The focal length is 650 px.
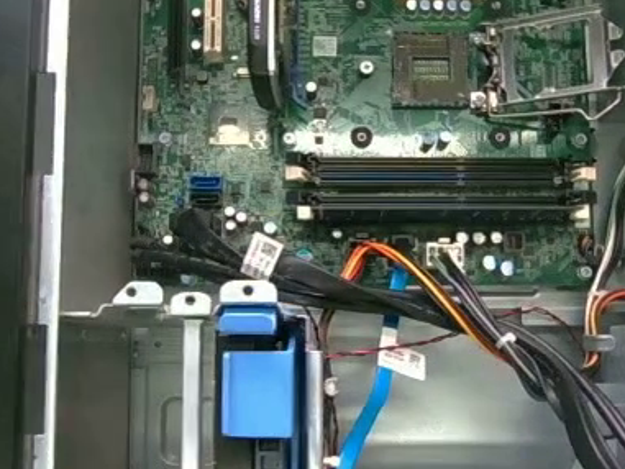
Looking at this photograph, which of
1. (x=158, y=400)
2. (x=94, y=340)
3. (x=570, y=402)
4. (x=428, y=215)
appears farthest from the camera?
(x=158, y=400)

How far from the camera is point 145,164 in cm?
35.0

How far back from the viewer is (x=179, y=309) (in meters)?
0.200

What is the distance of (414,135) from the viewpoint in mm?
354

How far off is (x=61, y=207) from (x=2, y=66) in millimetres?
44

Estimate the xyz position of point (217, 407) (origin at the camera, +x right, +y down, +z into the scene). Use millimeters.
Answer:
(-30, 54, 200)

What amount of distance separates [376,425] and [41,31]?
0.813 ft

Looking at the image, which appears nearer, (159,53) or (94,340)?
(94,340)

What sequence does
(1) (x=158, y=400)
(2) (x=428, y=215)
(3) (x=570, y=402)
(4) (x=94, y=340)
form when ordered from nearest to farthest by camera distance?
1. (3) (x=570, y=402)
2. (4) (x=94, y=340)
3. (2) (x=428, y=215)
4. (1) (x=158, y=400)

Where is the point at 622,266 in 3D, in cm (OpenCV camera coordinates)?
(16.9, 1.7, 34.7)

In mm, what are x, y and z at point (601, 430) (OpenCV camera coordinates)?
(117, 80, 254)

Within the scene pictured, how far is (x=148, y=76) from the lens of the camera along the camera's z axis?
36.2cm

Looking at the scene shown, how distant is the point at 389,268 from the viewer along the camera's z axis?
32.2 cm

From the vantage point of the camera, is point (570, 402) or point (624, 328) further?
point (624, 328)

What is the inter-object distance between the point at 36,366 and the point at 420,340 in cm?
17.2

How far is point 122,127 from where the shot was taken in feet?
1.067

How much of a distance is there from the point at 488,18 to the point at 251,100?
13.7cm

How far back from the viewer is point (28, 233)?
19.1 centimetres

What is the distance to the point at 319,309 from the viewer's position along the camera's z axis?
0.958ft

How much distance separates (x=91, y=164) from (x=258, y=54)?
0.086m

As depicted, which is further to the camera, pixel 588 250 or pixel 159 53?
pixel 159 53

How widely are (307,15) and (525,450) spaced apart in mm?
267

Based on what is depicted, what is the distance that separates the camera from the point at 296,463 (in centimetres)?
20.2
